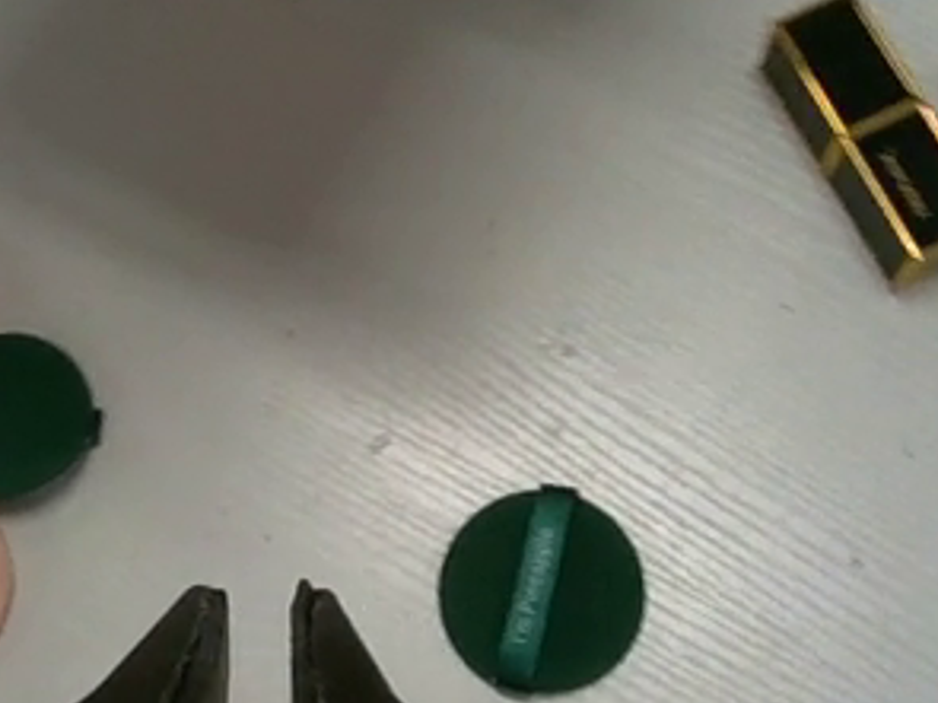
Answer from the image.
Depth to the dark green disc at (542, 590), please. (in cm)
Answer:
31.4 centimetres or so.
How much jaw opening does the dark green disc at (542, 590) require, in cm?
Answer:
It measures about 5.1 centimetres.
